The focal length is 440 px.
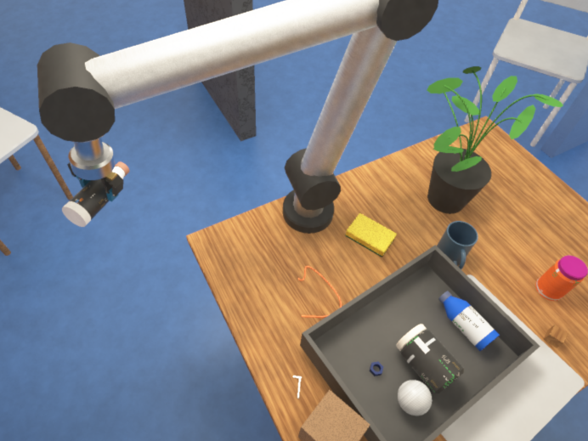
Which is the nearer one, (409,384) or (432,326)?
(409,384)

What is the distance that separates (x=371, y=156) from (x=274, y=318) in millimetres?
1596

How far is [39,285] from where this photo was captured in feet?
6.239

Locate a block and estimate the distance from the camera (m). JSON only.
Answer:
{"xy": [556, 336], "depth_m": 1.020}

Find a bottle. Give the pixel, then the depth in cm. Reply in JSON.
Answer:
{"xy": [468, 321], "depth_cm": 100.3}

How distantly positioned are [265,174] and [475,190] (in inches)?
53.47

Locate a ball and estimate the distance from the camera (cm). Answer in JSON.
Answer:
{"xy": [415, 398], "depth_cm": 88.9}

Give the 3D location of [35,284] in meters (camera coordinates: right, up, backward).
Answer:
(-1.132, -0.279, -1.905)

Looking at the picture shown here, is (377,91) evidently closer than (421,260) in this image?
No

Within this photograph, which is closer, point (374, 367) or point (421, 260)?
point (374, 367)

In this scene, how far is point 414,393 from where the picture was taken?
89.3 cm

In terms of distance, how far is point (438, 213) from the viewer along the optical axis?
124.4 centimetres

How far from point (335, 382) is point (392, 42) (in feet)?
2.182

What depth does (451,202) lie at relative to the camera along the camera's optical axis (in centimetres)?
119.1

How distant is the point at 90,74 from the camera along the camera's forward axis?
651mm

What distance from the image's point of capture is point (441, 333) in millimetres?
1038

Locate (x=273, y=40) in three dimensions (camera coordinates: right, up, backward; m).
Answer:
(-0.033, 0.290, -0.703)

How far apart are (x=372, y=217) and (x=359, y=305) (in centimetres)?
29.2

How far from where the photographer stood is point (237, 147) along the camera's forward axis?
244.4cm

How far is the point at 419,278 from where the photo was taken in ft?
3.670

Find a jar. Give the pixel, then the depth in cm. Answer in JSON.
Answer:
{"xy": [562, 278], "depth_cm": 103.0}
